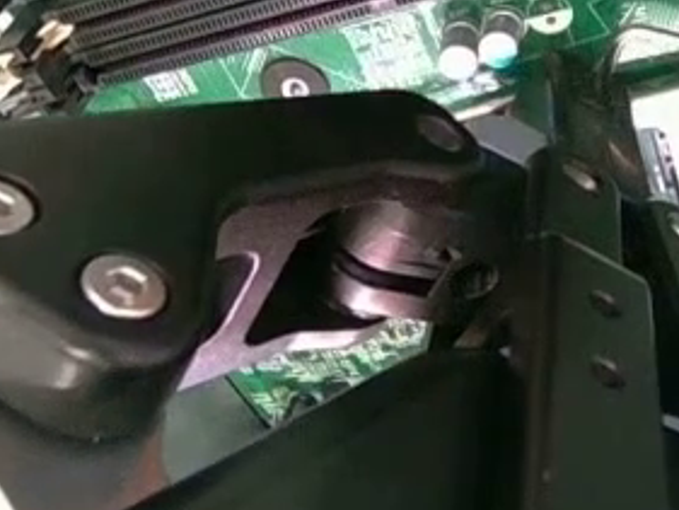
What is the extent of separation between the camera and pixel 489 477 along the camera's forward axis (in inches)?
3.12

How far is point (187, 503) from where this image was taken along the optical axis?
7.1 cm

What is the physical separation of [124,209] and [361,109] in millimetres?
36

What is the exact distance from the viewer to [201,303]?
0.081m

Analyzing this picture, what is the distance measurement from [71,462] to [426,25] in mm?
99

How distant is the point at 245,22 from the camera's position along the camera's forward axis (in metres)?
0.154

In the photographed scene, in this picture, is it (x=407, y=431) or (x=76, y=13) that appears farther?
(x=76, y=13)

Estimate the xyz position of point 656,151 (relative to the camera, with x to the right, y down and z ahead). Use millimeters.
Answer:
(54, -18, 159)

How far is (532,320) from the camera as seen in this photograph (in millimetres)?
90

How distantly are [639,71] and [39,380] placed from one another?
11.2cm

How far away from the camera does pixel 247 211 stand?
9.5 centimetres

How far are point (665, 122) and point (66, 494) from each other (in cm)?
11.4

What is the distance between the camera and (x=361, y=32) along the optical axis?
15.8 centimetres

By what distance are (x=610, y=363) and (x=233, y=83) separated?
0.336ft

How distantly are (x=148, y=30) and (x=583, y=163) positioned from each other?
76mm

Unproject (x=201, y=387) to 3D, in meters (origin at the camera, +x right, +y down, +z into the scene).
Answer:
(-0.032, 0.031, 0.236)

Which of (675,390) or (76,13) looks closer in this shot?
(675,390)

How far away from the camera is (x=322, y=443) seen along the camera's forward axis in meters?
0.079

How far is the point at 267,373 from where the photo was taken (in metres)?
0.228

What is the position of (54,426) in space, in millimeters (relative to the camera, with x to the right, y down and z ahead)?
(-22, 13, 79)
